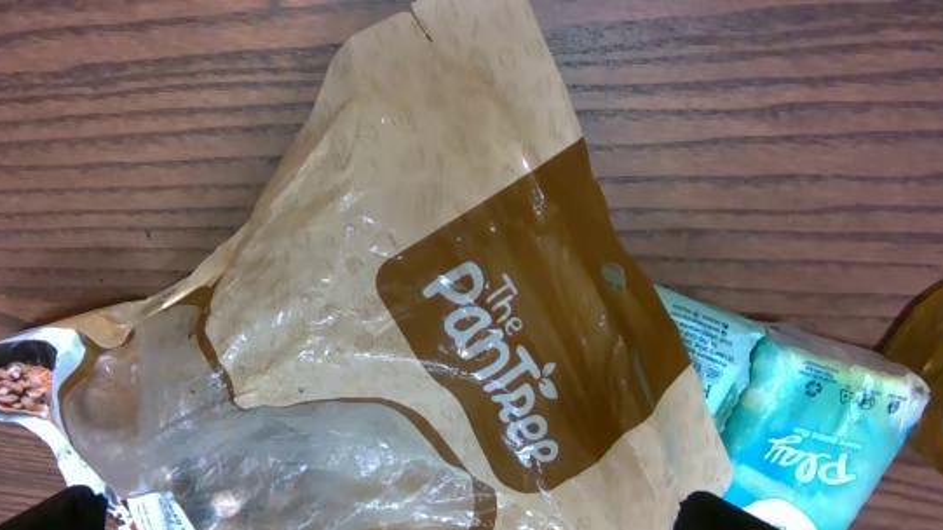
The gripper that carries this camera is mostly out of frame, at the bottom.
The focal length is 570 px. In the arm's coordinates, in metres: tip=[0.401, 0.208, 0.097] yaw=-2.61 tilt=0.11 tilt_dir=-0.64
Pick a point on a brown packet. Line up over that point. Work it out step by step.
Brown packet: pixel (400, 393)
Going straight down, the gripper lands at: (413, 393)
Offset right in the image ~ -0.003 m
Offset up in the image ~ -0.001 m
Image right, in the arm's axes = (cos(yaw), sin(yaw)) = (cos(-2.61), sin(-2.61)) = (-0.862, -0.507)
Image up, in the arm's axes = (-sin(yaw), cos(yaw)) = (0.507, -0.862)
Move = offset right * image right + offset up * image up = -0.003 * (-0.862, -0.507) + (-0.001) * (0.507, -0.862) = (0.002, 0.002) m
New position = tip + move = (0.401, 0.208) + (0.002, 0.002) = (0.403, 0.210) m
Distance to move = sqrt(0.002**2 + 0.002**2) = 0.003 m
Lined up already (within 0.02 m)? 0.003 < 0.02, so yes
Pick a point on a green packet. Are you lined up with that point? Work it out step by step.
Green packet: pixel (720, 337)
Going straight down, the gripper lands at: (413, 393)
Offset right in the image ~ 0.085 m
Offset up in the image ~ 0.007 m
Image right, in the arm's axes = (cos(yaw), sin(yaw)) = (cos(-2.61), sin(-2.61)) = (-0.862, -0.507)
Image up, in the arm's axes = (-sin(yaw), cos(yaw)) = (0.507, -0.862)
Move = offset right * image right + offset up * image up = 0.085 * (-0.862, -0.507) + 0.007 * (0.507, -0.862) = (-0.070, -0.049) m
New position = tip + move = (0.401, 0.208) + (-0.070, -0.049) = (0.331, 0.159) m
Distance to move = sqrt((-0.070)**2 + (-0.049)**2) = 0.085 m
Lined up (within 0.02 m)? 0.085 >= 0.02, so no
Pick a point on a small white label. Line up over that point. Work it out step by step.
Small white label: pixel (162, 523)
Going straight down, the gripper lands at: (413, 393)
Offset right in the image ~ -0.083 m
Offset up in the image ~ -0.064 m
Image right, in the arm's axes = (cos(yaw), sin(yaw)) = (cos(-2.61), sin(-2.61)) = (-0.862, -0.507)
Image up, in the arm's axes = (-sin(yaw), cos(yaw)) = (0.507, -0.862)
Move = offset right * image right + offset up * image up = -0.083 * (-0.862, -0.507) + (-0.064) * (0.507, -0.862) = (0.039, 0.097) m
New position = tip + move = (0.401, 0.208) + (0.039, 0.097) = (0.440, 0.305) m
Distance to move = sqrt(0.039**2 + 0.097**2) = 0.105 m
Lined up already (within 0.02 m)? 0.105 >= 0.02, so no
